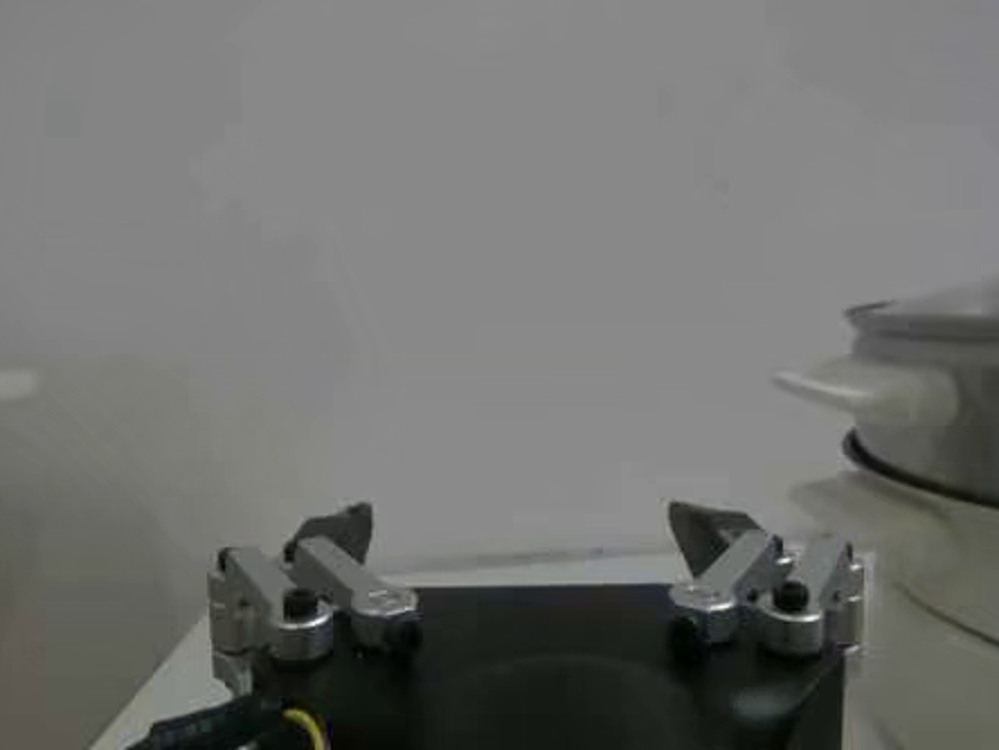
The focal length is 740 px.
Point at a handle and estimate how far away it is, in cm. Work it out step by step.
Pixel: (898, 397)
Endpoints: (774, 376), (957, 405)
Apparent size = √((957 - 774)² + (405 - 376)²) = 185 px
Physical size ≈ 7.8 cm
Depth = focal length × physical size / apparent size = 740 × 7.8 / 185 = 31.2 cm
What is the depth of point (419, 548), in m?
0.67
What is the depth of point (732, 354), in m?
0.67
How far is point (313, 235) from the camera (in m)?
0.65
